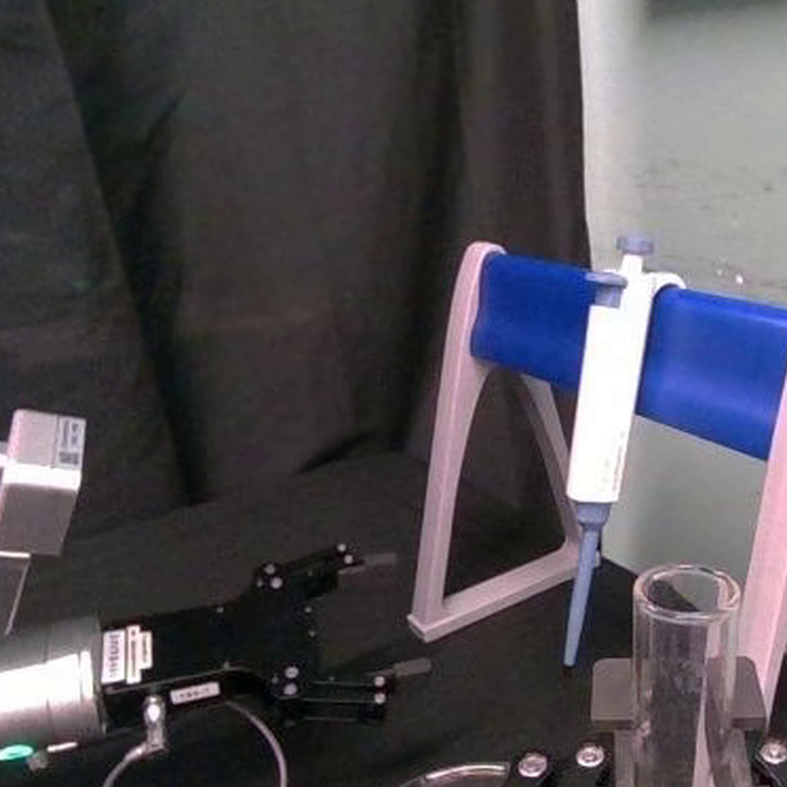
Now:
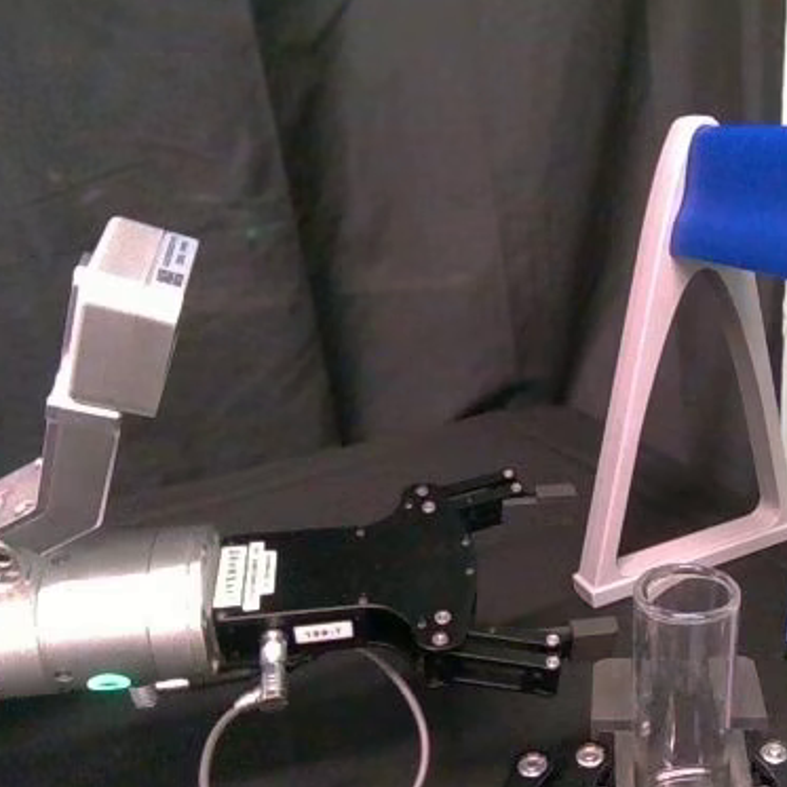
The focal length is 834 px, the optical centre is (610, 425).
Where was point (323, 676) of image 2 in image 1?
[193, 725]
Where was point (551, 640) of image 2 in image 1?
[378, 681]
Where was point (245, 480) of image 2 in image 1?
[97, 545]
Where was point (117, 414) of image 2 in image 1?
[27, 555]
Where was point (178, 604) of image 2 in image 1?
[72, 685]
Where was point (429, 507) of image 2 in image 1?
[277, 583]
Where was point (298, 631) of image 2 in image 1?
[174, 695]
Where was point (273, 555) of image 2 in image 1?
[148, 636]
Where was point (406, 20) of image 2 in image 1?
[233, 120]
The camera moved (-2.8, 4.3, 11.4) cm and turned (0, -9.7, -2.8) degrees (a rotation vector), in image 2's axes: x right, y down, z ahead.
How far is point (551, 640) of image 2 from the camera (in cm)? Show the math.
Same point in image 1: (378, 681)
Lens distortion: small
Corrected for the turn = (378, 681) rotated by (0, 9.7, 2.8) degrees = (513, 665)
Parallax in x = 513 - 551 = -38 px
Pixels from centre = 513 - 610 = -97 px
Depth = (focal length · move right - pixels from centre · move ahead) / parallax = (834 · (-2.8) - (-97) · 11.4) / (-38) = (-2335.2 - (-1105.8)) / (-38) = -1229.4 / (-38) = 32.4 cm
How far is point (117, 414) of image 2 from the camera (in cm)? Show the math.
Same point in image 1: (27, 555)
Lens distortion: too large to triangulate
Depth by eye ≈ 23.3 cm
